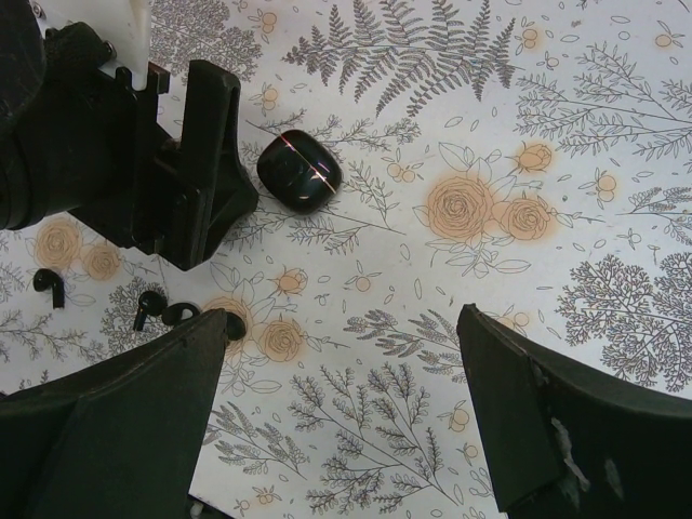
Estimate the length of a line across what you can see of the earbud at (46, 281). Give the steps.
Real size ≈ 2.7 cm
Edge pixels: (37, 272), (64, 299)
Apparent size = √((64 - 37)² + (299 - 272)²) = 38 px
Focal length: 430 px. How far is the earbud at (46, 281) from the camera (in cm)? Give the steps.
Depth = focal length × real size / apparent size = 430 × 2.7 / 38 = 30.6 cm
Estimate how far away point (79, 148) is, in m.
0.166
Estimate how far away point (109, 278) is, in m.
0.302
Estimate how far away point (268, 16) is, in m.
0.308
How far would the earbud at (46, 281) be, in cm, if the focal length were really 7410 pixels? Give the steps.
Depth = focal length × real size / apparent size = 7410 × 2.7 / 38 = 526.5 cm
